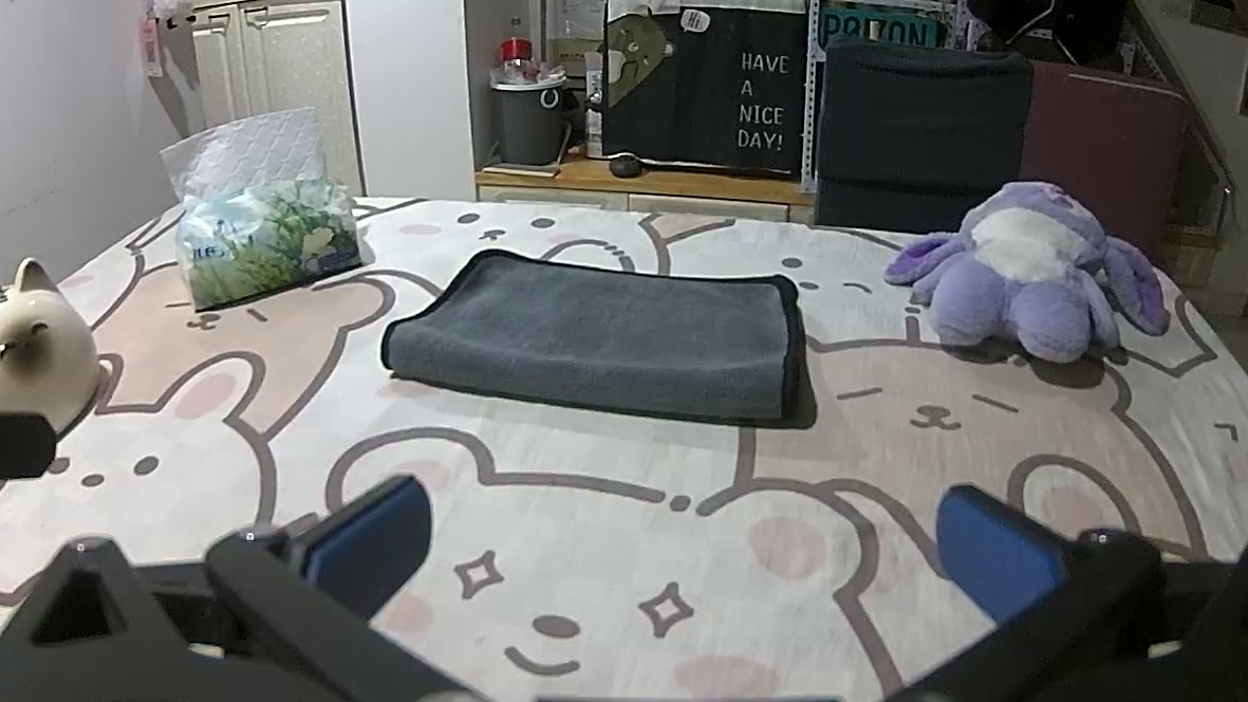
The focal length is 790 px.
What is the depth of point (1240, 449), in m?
0.467
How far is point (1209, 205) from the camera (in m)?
2.058
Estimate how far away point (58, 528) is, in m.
0.375
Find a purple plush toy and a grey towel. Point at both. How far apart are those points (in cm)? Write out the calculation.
Purple plush toy: pixel (1024, 263), depth ≈ 58.3 cm
Grey towel: pixel (519, 326), depth ≈ 59.2 cm
Gap in the image plane ≈ 39.8 cm
Depth gap = 59.2 − 58.3 = 0.9 cm
Distance = √(gap in the image plane² + depth gap²) = √(39.8² + 0.9²) = 39.8 cm
